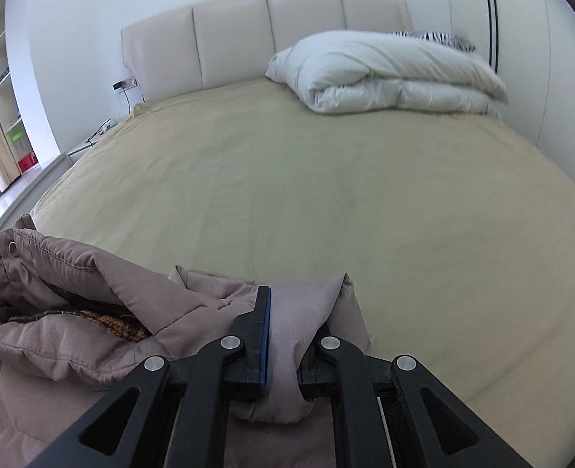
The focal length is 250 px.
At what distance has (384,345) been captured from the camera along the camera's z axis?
20.8cm

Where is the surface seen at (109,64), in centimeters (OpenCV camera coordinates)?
(-119.4, -115.0, 105.1)

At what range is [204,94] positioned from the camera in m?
1.140

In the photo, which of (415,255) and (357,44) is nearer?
(415,255)

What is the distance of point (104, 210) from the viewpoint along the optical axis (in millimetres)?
429

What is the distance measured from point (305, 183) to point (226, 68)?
1195 millimetres

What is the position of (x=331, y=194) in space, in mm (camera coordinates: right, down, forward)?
(70, -63, 386)

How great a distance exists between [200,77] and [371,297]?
147.2 cm

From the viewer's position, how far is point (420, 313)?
225mm

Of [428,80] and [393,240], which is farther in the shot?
[428,80]

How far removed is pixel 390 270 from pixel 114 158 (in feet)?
2.815

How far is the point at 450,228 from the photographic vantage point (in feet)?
1.004

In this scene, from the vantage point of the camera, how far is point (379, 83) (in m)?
0.555

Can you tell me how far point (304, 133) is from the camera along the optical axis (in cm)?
58.5

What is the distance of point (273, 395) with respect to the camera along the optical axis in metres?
0.073

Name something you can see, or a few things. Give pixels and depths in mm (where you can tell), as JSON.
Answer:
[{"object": "folded white duvet", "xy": [386, 75], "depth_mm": 541}, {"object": "zebra-striped pillow", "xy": [434, 37]}]

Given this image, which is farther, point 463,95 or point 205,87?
point 205,87

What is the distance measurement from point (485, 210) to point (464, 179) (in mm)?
96
